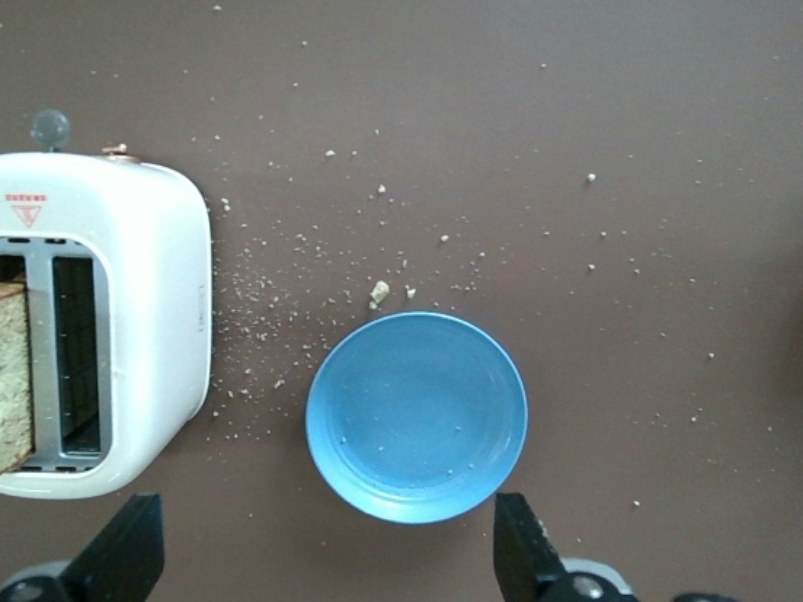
**In the wrist camera's image, what's the vertical gap between the toaster at (106, 239) and the gripper's pointing direction? I need it in millimetres. A rough figure will do.**
79 up

**How far does the hand need to go straight ahead to be even with the toaster at (106, 239)? I need it in millimetres. A rough figure will do. Leave out the unit.**
177

**Distance of the blue plate at (416, 410) from the lens? I need it in millimetres. A rough figure will do. Leave out the unit.**
518

